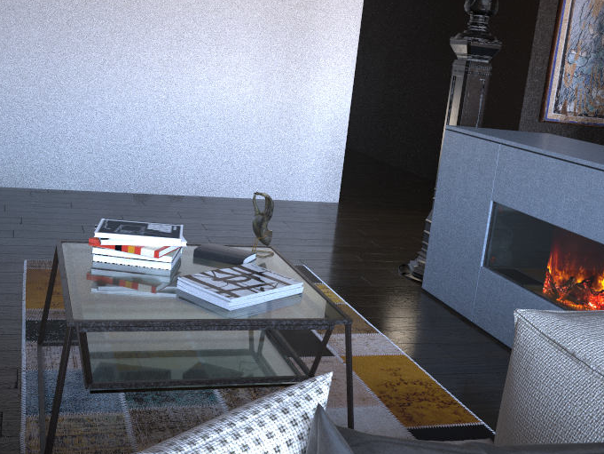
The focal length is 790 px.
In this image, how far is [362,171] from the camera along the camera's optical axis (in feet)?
25.9

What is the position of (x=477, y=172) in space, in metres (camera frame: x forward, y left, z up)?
(3.54, -0.79, 0.24)

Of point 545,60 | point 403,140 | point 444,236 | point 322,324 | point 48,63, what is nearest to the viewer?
point 322,324

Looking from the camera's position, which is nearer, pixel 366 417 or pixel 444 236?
pixel 366 417

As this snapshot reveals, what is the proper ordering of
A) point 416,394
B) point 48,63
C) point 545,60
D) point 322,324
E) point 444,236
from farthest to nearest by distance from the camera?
point 545,60 > point 48,63 > point 444,236 > point 416,394 > point 322,324

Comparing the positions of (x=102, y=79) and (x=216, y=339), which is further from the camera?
(x=102, y=79)

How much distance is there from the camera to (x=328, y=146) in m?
5.93

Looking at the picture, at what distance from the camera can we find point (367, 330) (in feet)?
10.8

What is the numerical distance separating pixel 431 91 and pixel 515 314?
6.44 meters

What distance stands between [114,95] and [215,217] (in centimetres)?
113

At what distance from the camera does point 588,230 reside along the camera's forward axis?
9.33ft

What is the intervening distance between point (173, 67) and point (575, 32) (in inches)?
128

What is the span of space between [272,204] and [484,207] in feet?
3.97

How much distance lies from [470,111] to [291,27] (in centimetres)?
201

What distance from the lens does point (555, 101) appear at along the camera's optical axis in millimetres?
6424

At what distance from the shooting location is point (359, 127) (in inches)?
372

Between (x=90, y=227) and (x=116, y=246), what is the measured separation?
2.16 metres

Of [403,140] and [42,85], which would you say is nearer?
[42,85]

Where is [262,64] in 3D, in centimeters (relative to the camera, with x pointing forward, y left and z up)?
(561, 29, 117)

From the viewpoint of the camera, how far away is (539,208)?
3111mm

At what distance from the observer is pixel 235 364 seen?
2.32 m

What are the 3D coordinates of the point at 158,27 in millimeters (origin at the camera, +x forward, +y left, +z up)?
(5313, 981, 1356)

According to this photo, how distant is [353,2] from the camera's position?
18.7ft
